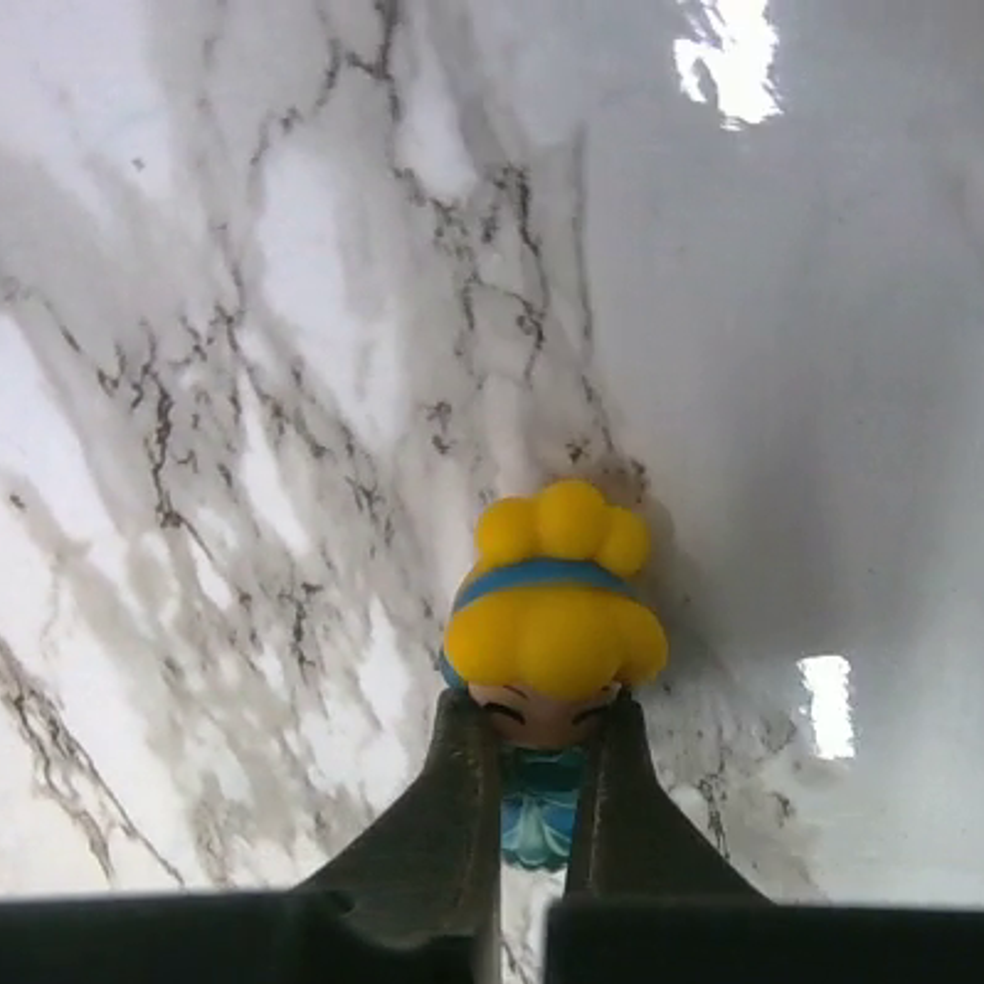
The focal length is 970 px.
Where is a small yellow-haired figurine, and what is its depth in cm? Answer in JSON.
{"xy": [551, 635], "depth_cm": 12.0}
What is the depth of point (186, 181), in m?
0.135
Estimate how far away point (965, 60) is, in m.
0.099
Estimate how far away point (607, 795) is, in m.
0.103
